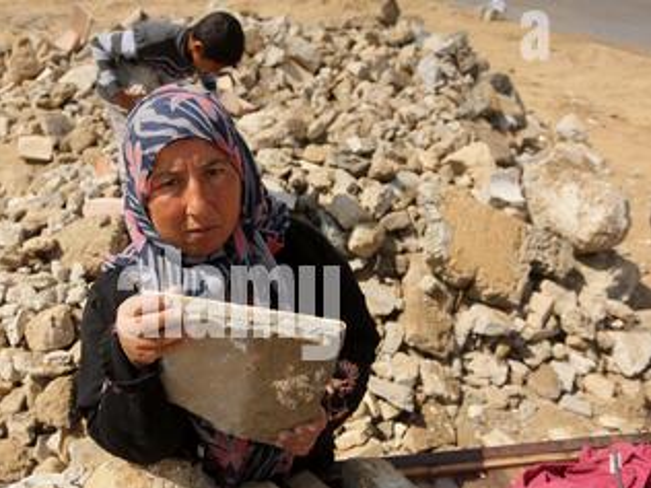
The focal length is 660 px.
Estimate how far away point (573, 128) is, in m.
6.64
